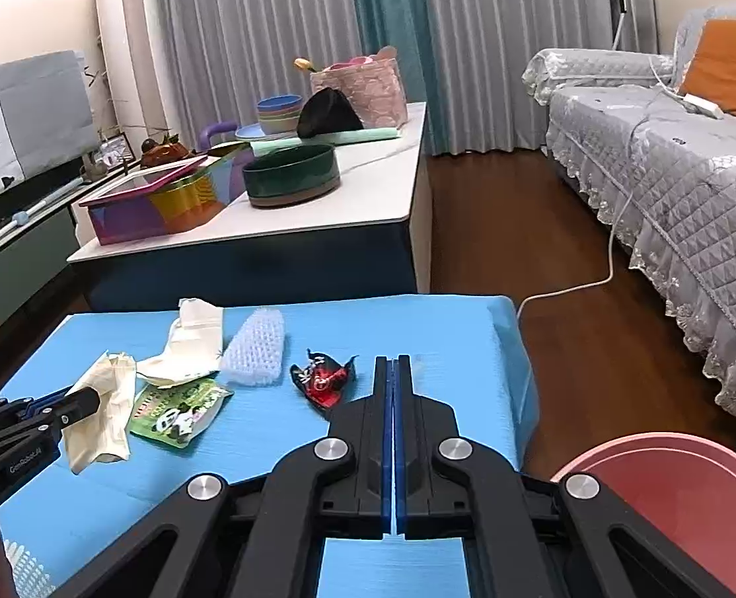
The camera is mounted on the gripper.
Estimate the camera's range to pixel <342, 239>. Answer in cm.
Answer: The depth is 46.1 cm.
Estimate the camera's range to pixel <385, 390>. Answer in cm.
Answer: The depth is 10.7 cm.
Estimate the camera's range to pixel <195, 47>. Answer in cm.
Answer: The depth is 193.7 cm.
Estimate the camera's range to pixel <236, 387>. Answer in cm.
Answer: The depth is 39.6 cm.
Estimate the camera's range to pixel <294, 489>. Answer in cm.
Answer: The depth is 6.9 cm.
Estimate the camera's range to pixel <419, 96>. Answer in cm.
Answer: The depth is 193.2 cm.
